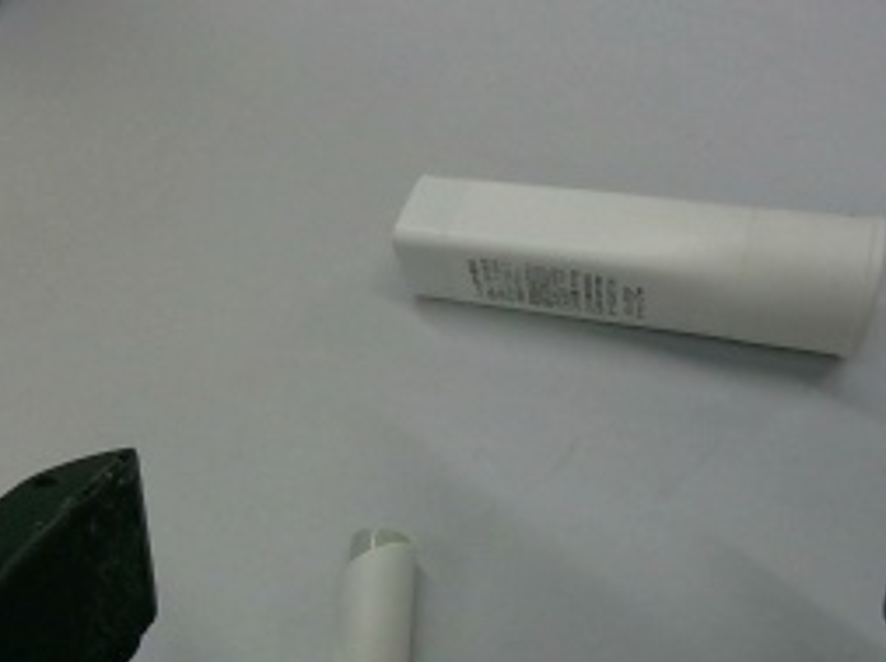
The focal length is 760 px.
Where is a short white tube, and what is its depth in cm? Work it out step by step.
Position in the image: (754, 274)
Opposite edges: (396, 243), (874, 288)
Size in pixels = √((874 - 396)² + (288 - 243)²) = 480 px
Real size ≈ 8.6 cm
Distance = focal length · real size / size in pixels = 760 · 8.6 / 480 = 13.6 cm
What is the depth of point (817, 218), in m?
0.130
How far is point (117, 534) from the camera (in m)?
0.081
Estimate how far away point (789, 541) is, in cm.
12.6
